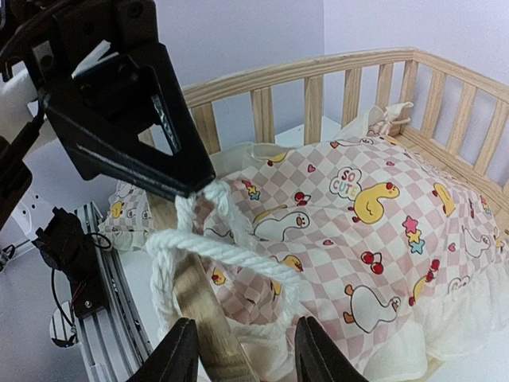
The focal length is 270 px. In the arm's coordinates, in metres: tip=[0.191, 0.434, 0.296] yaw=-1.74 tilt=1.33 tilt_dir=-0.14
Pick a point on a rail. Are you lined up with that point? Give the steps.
Rail: pixel (203, 310)
Spot straight below the gripper: (248, 335)
Gap right in the image ≈ -0.018 m
Gap up in the image ≈ 0.010 m
Image right, in the arm's axes = (cos(yaw), sin(yaw)) = (cos(-1.74), sin(-1.74)) = (-0.168, -0.986)
Image up, in the arm's axes = (-sin(yaw), cos(yaw)) = (0.986, -0.168)
Move = gap right × image right + gap up × image up = -0.018 × (-0.168, -0.986) + 0.010 × (0.986, -0.168) = (0.013, 0.016) m
Goal = tip + move = (0.191, 0.434) + (0.013, 0.016) = (0.204, 0.450) m
Length of the move = √(0.013² + 0.016²) = 0.021 m
Lined up (within 0.02 m)? 0.021 ≥ 0.02, so no
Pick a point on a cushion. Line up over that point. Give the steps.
Cushion: pixel (359, 238)
Spot straight below the gripper: (248, 335)
Gap right in the image ≈ 0.092 m
Gap up in the image ≈ 0.113 m
Image right, in the arm's axes = (cos(yaw), sin(yaw)) = (cos(-1.74), sin(-1.74)) = (-0.168, -0.986)
Image up, in the arm's axes = (-sin(yaw), cos(yaw)) = (0.986, -0.168)
Move = gap right × image right + gap up × image up = 0.092 × (-0.168, -0.986) + 0.113 × (0.986, -0.168) = (0.096, -0.110) m
Goal = tip + move = (0.191, 0.434) + (0.096, -0.110) = (0.287, 0.324) m
Length of the move = √(0.096² + (-0.110)²) = 0.146 m
Lined up before moving (within 0.02 m)? 0.146 ≥ 0.02, so no
